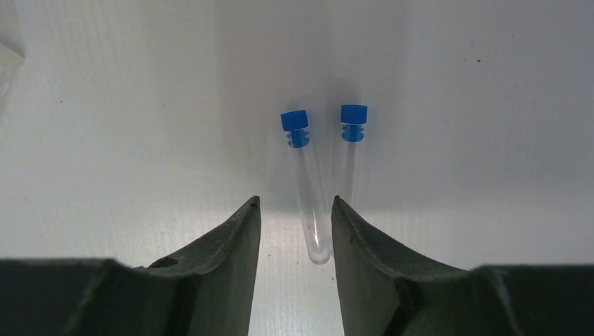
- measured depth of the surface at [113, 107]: 14.9 centimetres
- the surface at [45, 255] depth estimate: 17.0 centimetres
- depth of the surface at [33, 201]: 16.2 centimetres
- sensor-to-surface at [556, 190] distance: 15.8 centimetres
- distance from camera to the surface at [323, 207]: 16.2 centimetres
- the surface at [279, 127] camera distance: 15.1 centimetres
